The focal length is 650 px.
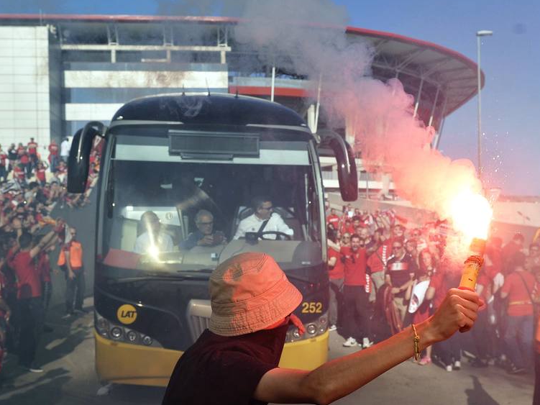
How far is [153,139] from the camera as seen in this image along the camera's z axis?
23.7 ft

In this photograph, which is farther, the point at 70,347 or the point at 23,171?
the point at 23,171

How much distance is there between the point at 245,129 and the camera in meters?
7.35

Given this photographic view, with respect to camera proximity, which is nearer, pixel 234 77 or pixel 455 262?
pixel 455 262

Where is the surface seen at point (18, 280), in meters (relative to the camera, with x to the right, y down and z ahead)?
(-3.73, 1.15, 9.58)

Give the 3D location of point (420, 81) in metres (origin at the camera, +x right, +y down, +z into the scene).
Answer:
(6.14, -4.92, 26.99)

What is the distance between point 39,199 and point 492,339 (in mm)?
12998

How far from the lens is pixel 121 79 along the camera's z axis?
2343cm

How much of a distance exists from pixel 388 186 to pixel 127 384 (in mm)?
14507

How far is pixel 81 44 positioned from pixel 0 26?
14.6 m

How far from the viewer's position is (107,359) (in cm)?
682

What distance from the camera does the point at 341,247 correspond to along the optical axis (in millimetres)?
12359

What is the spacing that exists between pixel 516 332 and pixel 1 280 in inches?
277

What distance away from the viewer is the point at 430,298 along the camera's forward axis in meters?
9.90

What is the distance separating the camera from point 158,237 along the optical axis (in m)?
7.05

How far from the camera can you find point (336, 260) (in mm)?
12346

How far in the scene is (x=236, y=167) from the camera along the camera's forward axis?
23.9ft

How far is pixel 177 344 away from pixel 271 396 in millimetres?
4906

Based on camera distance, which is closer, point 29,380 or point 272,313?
point 272,313

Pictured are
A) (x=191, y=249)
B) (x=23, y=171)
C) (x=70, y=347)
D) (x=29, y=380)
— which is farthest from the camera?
(x=23, y=171)

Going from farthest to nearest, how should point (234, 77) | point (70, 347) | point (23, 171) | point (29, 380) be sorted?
1. point (23, 171)
2. point (234, 77)
3. point (70, 347)
4. point (29, 380)

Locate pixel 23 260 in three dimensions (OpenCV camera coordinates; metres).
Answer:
(-3.68, 0.86, 9.65)

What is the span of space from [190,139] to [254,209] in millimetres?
1050
